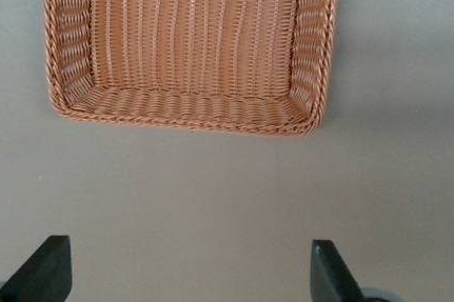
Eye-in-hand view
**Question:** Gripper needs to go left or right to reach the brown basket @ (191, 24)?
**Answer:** Left, that's it.

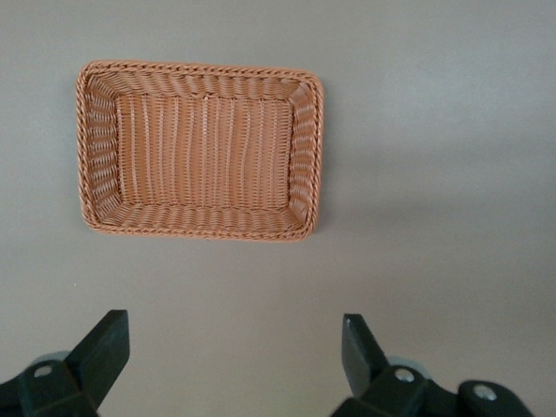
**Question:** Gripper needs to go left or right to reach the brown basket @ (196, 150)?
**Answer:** Left, that's it.

